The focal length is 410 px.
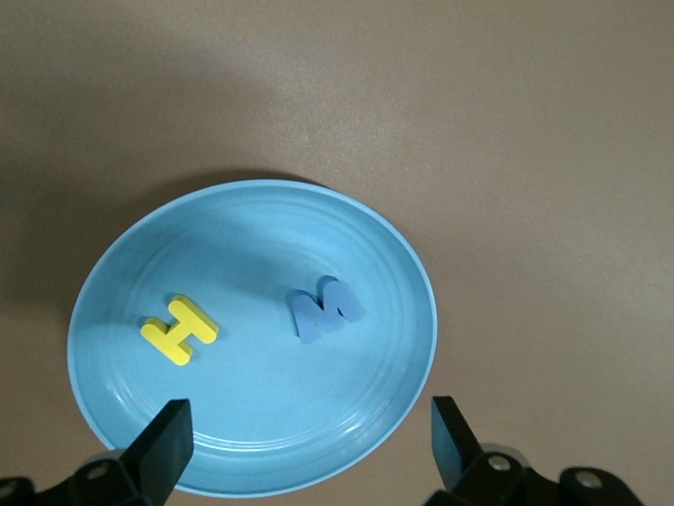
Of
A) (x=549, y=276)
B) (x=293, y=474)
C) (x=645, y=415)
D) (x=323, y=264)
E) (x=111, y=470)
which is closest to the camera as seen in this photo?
(x=111, y=470)

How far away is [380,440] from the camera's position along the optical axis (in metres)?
0.257

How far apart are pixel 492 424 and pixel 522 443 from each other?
0.041 meters

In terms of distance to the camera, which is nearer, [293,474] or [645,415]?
[293,474]

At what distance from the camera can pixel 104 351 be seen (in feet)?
0.690

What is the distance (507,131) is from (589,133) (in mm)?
59

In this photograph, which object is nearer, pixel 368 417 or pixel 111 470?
pixel 111 470

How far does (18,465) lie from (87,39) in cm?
23.7

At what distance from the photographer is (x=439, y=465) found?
0.137m

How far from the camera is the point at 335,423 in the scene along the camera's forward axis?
0.265m

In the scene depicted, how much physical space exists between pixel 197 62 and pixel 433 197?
0.145 metres

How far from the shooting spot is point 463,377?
29.3cm

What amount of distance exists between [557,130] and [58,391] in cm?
33.0

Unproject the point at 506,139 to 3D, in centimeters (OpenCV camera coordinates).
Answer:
(9.9, -6.9, 24.2)

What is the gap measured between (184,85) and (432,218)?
15.2 centimetres

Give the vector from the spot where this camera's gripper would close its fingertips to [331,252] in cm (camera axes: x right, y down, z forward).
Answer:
(0.6, -6.1, 6.9)

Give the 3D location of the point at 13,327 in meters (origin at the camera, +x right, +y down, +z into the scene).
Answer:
(-0.169, 0.038, 0.210)

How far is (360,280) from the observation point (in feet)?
0.795

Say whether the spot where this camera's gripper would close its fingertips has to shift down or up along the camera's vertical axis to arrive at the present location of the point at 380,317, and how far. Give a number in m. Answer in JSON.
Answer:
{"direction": "up", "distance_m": 0.021}

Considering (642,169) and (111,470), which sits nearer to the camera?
(111,470)

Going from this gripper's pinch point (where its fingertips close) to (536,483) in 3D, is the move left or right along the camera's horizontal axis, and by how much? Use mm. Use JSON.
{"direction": "right", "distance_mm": 60}

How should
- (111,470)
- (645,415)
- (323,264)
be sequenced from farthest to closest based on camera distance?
(645,415) → (323,264) → (111,470)

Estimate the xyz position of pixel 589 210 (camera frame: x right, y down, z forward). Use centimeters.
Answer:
(16.8, -3.0, 27.2)

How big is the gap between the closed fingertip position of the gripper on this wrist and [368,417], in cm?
11.4

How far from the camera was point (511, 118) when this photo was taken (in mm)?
238

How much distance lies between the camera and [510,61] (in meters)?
0.227

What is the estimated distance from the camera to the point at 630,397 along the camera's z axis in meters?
0.344
